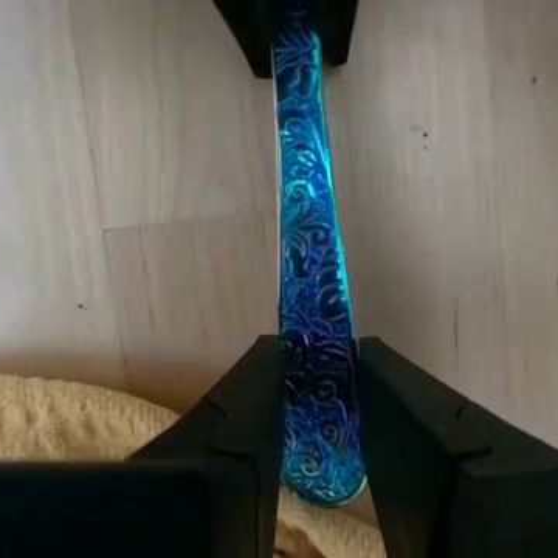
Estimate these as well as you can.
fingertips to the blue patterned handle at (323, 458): 1.9 centimeters
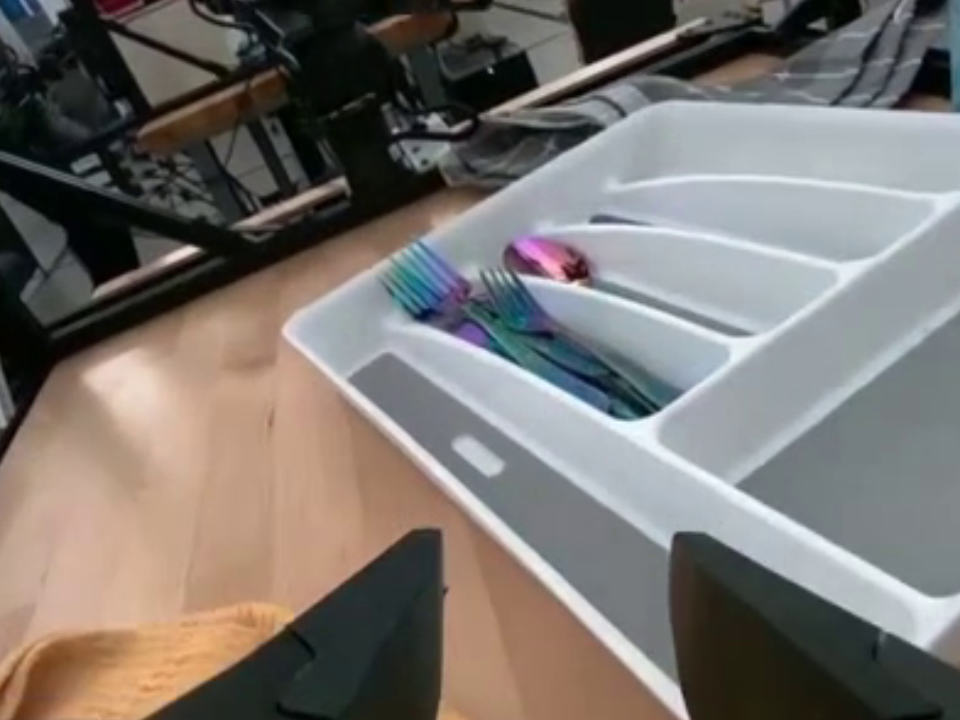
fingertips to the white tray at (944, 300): 30.7 centimeters
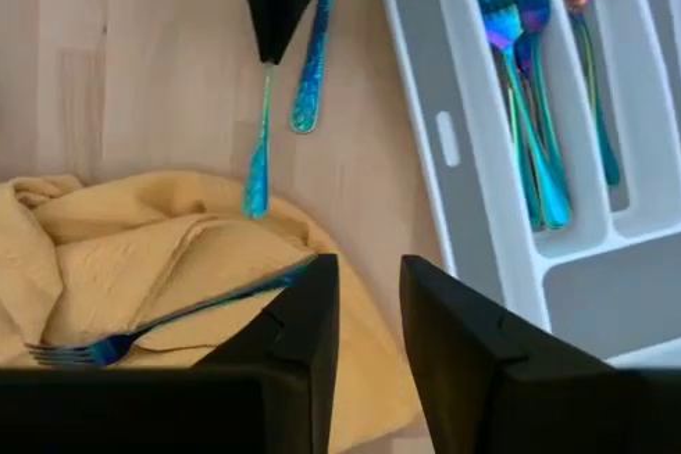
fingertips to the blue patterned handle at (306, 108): 24.5 centimeters
